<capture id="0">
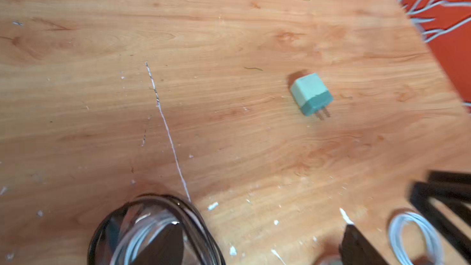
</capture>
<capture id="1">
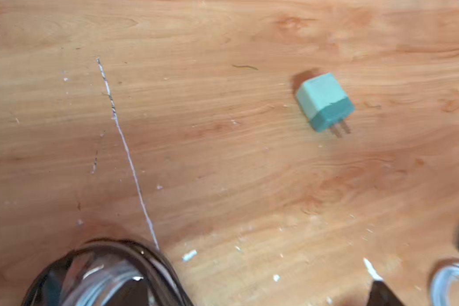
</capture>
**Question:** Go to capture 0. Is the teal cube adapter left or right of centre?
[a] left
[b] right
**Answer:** [b] right

